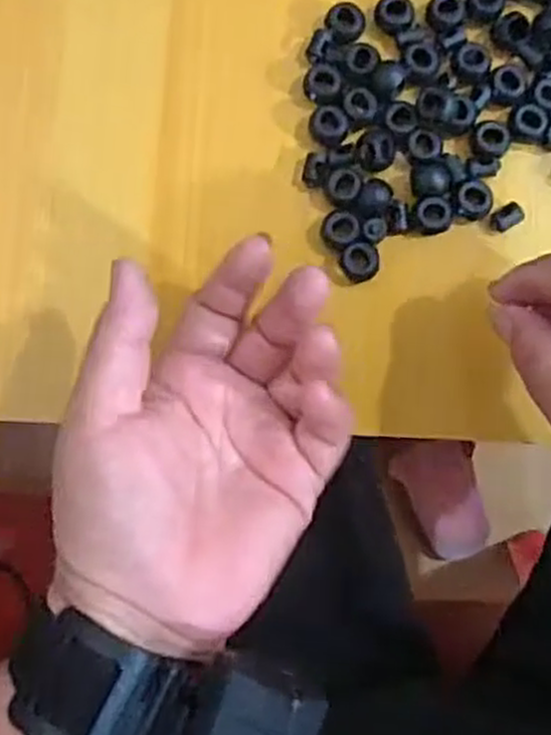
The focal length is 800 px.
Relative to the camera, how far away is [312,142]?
340 mm

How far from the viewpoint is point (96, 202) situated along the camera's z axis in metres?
0.35

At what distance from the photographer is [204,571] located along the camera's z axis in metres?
0.27

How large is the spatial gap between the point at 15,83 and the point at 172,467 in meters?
0.20

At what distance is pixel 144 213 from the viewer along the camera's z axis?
34.8 centimetres

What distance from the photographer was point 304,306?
27.5 centimetres

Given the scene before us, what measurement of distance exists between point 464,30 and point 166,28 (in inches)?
5.30

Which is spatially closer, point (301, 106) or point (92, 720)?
point (92, 720)

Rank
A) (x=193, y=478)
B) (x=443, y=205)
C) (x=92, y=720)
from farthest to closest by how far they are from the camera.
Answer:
(x=443, y=205) > (x=193, y=478) > (x=92, y=720)

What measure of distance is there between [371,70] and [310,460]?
0.17 meters

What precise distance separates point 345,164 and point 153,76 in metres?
0.10

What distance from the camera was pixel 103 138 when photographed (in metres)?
0.35

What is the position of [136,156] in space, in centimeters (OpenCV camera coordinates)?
(-6.1, -9.3, 34.9)

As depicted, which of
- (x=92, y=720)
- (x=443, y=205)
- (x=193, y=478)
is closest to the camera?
(x=92, y=720)

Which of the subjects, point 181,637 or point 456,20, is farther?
point 456,20

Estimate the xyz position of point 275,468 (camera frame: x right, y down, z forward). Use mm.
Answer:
(1, 36, 293)

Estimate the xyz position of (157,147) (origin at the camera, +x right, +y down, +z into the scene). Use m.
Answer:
(-0.052, -0.098, 0.349)

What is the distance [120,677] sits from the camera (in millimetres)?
256

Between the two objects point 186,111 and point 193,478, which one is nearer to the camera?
point 193,478

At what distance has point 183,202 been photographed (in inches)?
13.67

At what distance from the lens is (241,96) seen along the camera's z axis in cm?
34.8

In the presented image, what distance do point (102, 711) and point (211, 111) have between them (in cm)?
23.7

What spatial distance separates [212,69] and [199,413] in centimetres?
16.0
